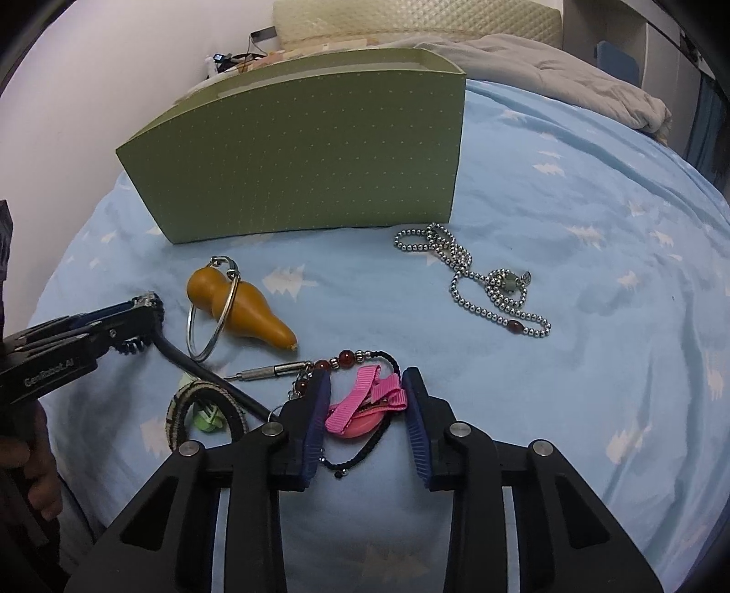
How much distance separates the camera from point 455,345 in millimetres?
133

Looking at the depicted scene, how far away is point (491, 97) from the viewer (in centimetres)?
38.0

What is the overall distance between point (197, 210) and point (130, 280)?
4.12 inches

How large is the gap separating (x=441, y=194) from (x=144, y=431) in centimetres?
23.3

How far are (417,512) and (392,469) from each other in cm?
2.2

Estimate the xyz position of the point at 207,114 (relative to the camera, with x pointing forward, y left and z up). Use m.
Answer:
(0.120, 0.092, 0.114)

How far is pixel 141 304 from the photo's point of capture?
0.16 m

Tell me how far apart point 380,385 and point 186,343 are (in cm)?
12.4

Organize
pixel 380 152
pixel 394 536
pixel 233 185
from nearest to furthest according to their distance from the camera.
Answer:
pixel 394 536, pixel 380 152, pixel 233 185

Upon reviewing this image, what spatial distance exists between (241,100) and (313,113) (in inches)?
1.73

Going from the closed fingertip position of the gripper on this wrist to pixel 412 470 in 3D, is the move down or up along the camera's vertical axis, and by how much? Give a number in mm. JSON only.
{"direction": "down", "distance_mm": 30}

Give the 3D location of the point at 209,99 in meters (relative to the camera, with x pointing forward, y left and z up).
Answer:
(0.220, 0.173, 0.233)

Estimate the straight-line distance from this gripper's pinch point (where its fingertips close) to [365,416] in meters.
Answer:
0.03

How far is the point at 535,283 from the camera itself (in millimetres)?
147

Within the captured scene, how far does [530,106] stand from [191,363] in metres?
0.59

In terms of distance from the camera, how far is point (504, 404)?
0.11m

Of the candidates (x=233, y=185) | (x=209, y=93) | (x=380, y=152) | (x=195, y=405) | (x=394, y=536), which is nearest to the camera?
(x=394, y=536)

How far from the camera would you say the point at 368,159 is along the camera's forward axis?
5.79 inches

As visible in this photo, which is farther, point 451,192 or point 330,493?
point 451,192

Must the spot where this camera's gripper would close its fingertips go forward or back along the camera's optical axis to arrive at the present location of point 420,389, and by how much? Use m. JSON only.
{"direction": "back", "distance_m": 0.029}

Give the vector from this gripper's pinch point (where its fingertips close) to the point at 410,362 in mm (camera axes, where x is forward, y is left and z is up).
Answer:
(0, -22, 9)

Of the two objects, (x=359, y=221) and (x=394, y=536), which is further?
(x=359, y=221)

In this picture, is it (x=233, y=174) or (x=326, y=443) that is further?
(x=233, y=174)

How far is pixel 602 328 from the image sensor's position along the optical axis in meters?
0.12

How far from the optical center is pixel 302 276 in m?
0.17

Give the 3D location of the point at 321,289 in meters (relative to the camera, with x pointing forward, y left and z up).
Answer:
(0.159, 0.023, 0.009)

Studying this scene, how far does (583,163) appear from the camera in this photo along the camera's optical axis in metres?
0.23
